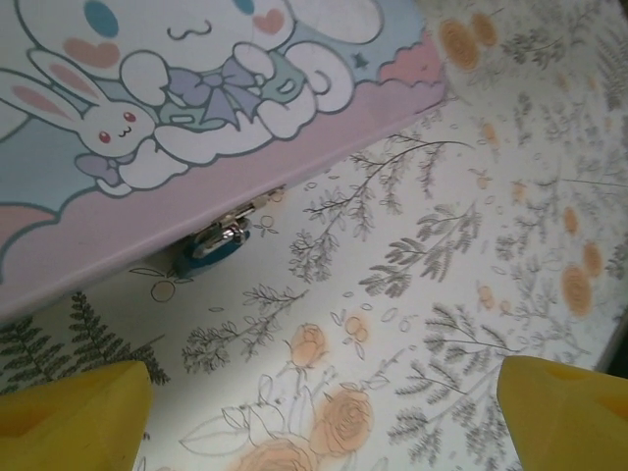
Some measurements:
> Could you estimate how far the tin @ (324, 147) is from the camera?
Its depth is about 4.0 in.
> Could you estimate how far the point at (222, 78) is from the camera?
Its depth is about 3.5 in.
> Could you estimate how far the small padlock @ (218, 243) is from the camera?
Its depth is about 4.5 in.
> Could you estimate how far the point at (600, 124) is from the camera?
Its depth is about 14.2 in.
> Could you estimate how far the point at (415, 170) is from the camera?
Its depth is about 8.8 in.
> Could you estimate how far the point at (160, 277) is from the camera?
Its depth is about 5.7 in.
